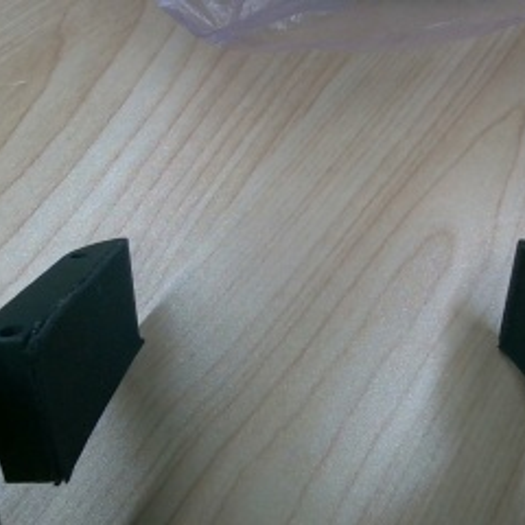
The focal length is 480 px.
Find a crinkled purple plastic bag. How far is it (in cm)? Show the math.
Location: (267, 25)
Opposite edges: (182, 24), (517, 24)
Apparent size = 517 − 182 = 335 px
Physical size ≈ 10.3 cm
Distance = focal length × physical size ÷ apparent size = 480 × 10.3 ÷ 335 = 14.8 cm
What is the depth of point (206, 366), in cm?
9.8
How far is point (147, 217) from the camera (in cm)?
11.4
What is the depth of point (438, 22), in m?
0.15
